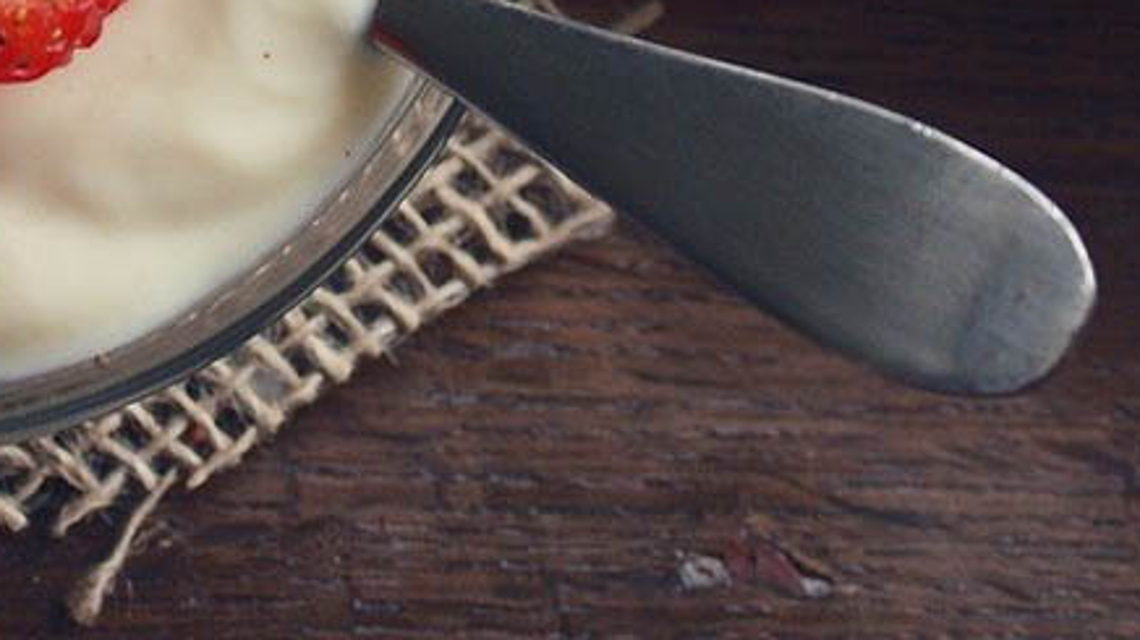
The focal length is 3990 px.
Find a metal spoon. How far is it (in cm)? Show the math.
Pixel: (777, 189)
Edges: (380, 1), (1081, 330)
Size in pixels = √((1081 - 380)² + (330 - 1)²) = 774 px
Physical size ≈ 6.4 cm
Distance from the camera = focal length · physical size / size in pixels = 3990 · 6.4 / 774 = 33.0 cm
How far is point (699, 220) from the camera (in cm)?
33.5
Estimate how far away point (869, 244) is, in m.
0.327
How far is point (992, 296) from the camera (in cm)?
32.2
